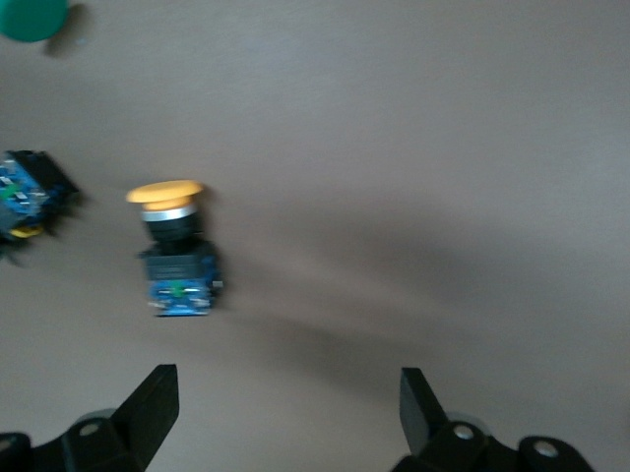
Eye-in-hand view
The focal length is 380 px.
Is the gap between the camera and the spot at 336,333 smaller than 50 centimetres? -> Yes.
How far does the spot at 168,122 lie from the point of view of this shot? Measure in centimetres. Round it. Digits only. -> 23
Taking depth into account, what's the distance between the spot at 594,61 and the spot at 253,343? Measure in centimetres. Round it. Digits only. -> 26
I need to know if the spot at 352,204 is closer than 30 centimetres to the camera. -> Yes.
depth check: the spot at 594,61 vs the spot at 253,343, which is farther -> spot at 253,343
